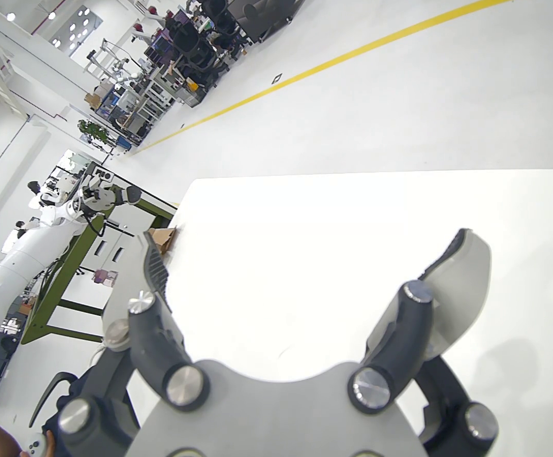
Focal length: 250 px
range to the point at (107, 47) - 499.1 centimeters
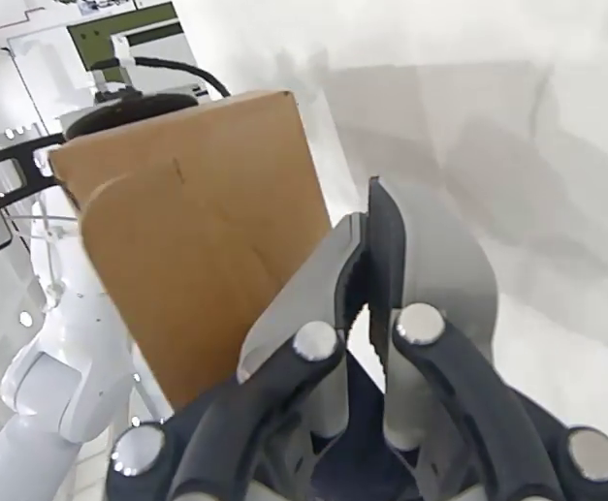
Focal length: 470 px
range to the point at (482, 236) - 15.8 centimeters
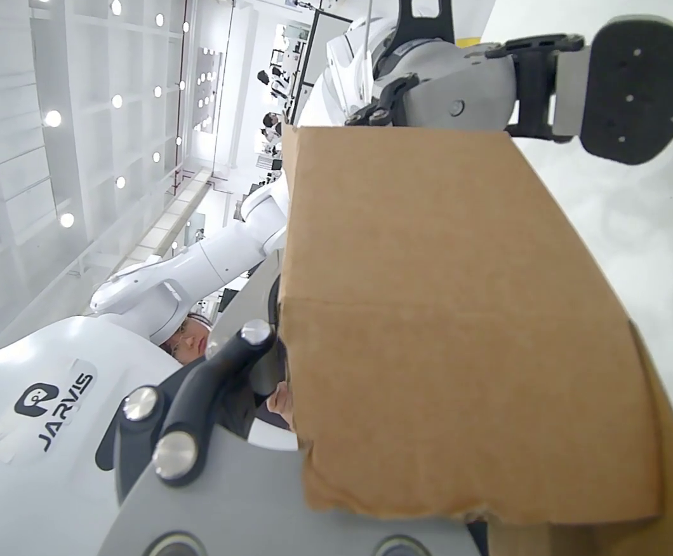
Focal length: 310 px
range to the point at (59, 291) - 446.3 centimeters
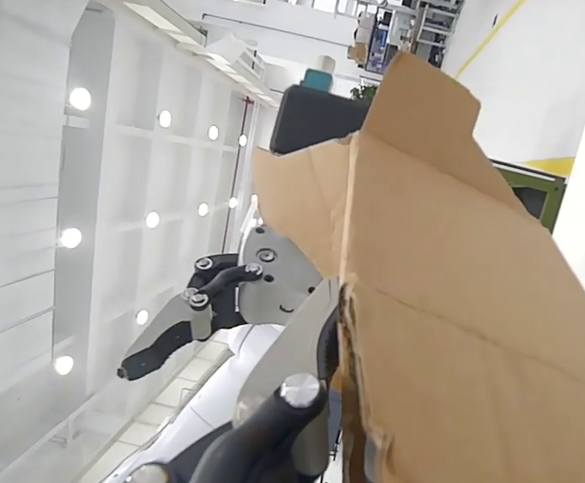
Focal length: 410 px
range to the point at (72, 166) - 555.7 centimeters
